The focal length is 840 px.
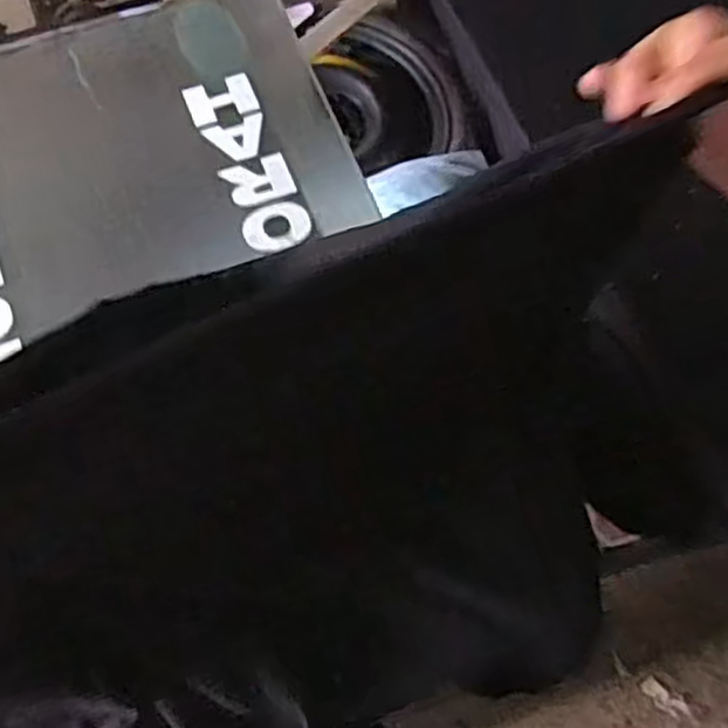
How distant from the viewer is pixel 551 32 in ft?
3.378

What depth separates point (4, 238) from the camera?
0.648m

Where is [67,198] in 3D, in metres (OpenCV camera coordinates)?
(-0.250, -0.140, 0.668)

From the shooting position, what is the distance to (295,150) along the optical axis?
0.701 meters

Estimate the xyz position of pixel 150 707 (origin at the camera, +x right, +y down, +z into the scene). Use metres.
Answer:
(-0.138, 0.214, 0.525)

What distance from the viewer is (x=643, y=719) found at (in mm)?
1493

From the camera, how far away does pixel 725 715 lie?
1493 mm

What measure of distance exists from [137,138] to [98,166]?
0.136 feet

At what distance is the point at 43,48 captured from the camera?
70.9 centimetres

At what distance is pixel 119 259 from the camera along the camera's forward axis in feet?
2.154

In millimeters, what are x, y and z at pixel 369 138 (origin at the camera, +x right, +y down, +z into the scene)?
(-1, -364, 1325)

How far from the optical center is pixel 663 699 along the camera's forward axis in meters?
1.494

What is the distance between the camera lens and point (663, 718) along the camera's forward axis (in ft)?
4.892
